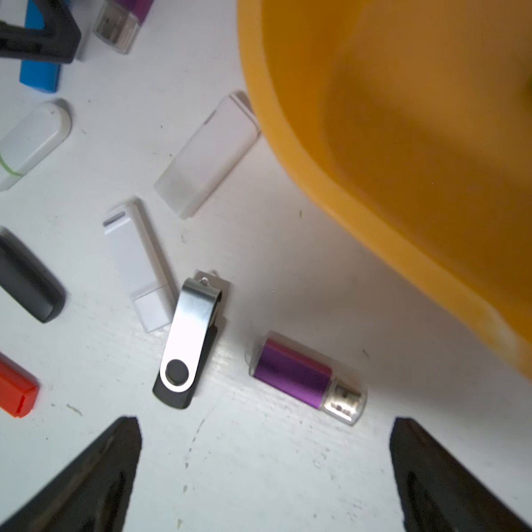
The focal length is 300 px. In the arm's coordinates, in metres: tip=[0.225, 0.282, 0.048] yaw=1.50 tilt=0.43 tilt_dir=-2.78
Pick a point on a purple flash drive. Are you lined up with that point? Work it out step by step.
Purple flash drive: pixel (284, 368)
Where the gripper would land: (272, 384)
Gap right in the image ≈ 0.005 m
Gap up in the image ≈ 0.007 m
Image right, in the arm's axes = (cos(yaw), sin(yaw)) = (cos(1.50), sin(1.50)) = (0.071, 0.997)
Image up, in the arm's axes = (-sin(yaw), cos(yaw)) = (-0.997, 0.071)
Move = gap right * image right + gap up * image up = 0.005 * (0.071, 0.997) + 0.007 * (-0.997, 0.071) = (-0.007, 0.005) m
New position = tip + move = (0.225, 0.282) + (-0.007, 0.005) = (0.218, 0.287) m
Distance to move = sqrt((-0.007)^2 + 0.005^2) = 0.009 m
Lined up (within 0.02 m)? 0.009 < 0.02, so yes
